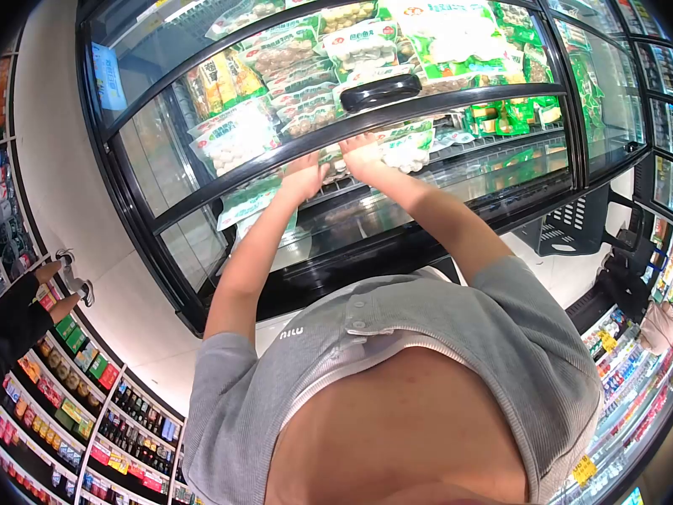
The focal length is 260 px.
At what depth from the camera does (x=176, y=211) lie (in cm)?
36.9

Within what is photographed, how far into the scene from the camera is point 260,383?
0.200 metres

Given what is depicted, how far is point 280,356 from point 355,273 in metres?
0.243

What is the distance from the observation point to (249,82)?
560 millimetres

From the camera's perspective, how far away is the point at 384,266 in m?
0.424

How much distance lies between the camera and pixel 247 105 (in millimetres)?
518

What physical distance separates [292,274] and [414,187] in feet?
0.817

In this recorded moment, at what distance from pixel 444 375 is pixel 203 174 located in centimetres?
67.7

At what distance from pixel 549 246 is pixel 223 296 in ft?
4.072

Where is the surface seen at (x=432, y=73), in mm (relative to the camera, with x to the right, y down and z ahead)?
(135, -258, 286)

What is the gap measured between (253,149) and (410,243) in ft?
1.437

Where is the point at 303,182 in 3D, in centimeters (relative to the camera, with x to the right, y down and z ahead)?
(-6.1, -13.1, 46.6)

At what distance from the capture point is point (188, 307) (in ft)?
1.400

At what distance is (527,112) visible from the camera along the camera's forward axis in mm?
587

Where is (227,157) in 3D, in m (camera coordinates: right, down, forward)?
(-0.270, -0.237, 0.570)

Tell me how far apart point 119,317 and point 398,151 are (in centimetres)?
213.8

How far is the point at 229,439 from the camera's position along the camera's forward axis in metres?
0.153

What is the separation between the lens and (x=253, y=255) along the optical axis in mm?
358
